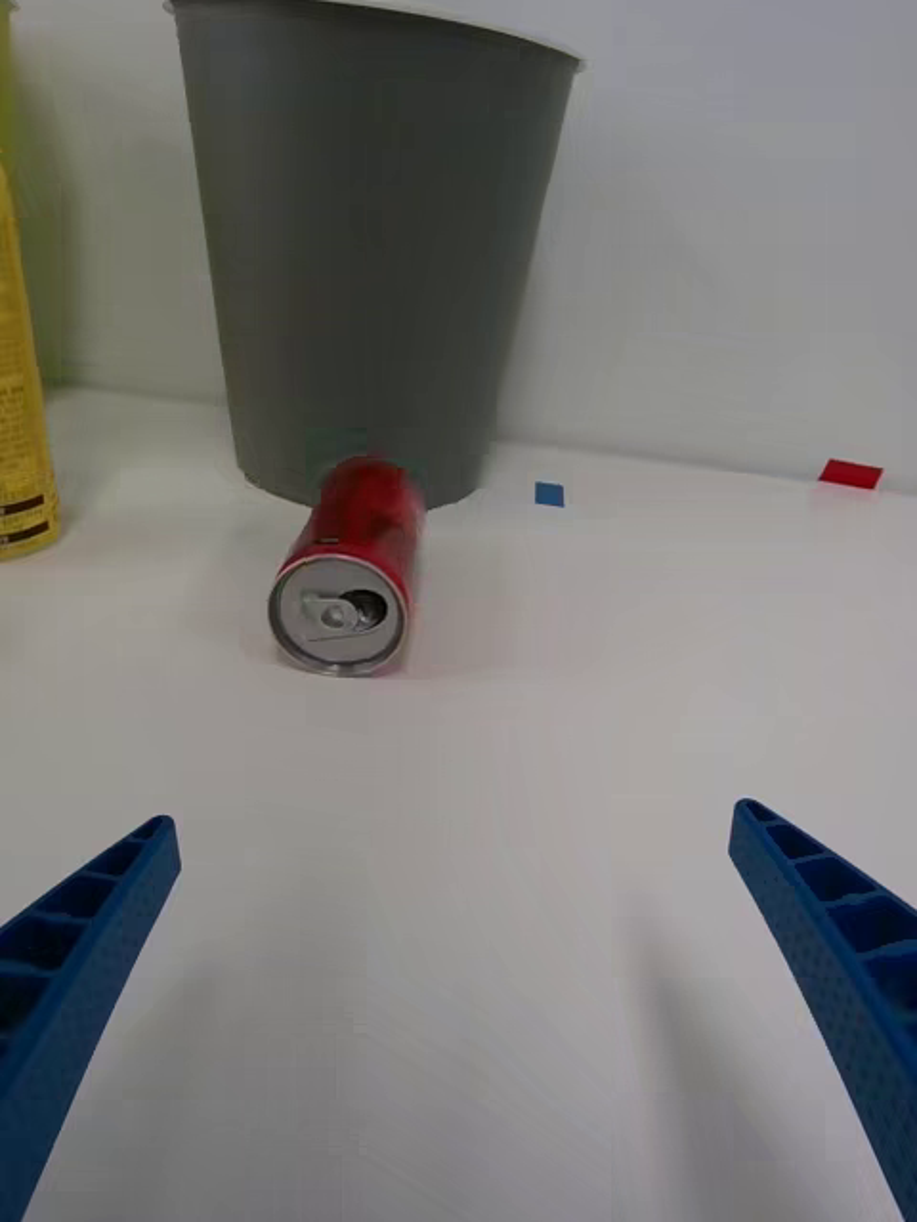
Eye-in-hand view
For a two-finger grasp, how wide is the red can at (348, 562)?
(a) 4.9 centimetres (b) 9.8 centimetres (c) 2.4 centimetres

a

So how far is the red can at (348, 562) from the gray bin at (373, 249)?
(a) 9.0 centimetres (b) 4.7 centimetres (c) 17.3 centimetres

c

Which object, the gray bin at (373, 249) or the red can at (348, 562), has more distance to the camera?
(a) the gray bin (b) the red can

a

